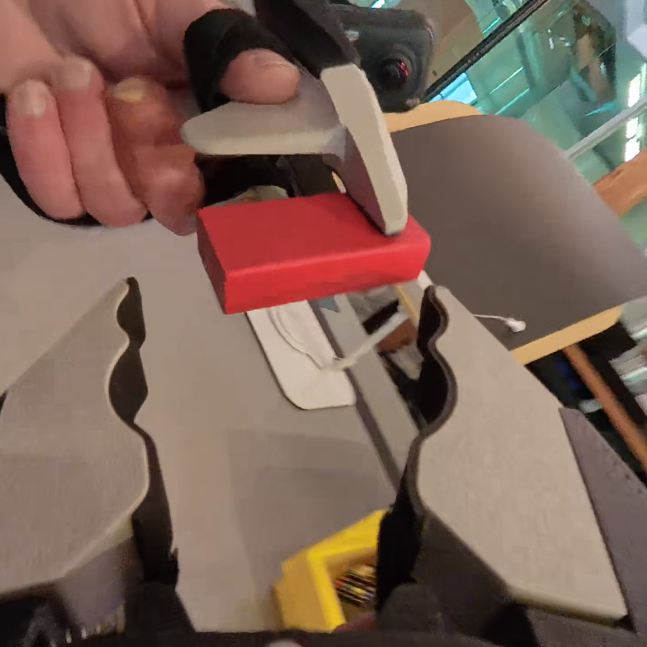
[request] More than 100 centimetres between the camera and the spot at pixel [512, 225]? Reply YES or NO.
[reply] NO
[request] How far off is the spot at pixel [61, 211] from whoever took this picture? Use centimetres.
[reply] 18.0 centimetres, roughly.
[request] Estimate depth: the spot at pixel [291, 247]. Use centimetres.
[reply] I'd estimate 13.2 centimetres.
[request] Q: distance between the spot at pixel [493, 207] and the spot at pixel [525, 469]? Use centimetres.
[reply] The distance is about 54.7 centimetres.
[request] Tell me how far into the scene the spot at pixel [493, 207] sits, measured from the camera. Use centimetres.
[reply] It's about 58.1 centimetres away.
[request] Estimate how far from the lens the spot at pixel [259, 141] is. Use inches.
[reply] It's roughly 5.6 inches from the lens.
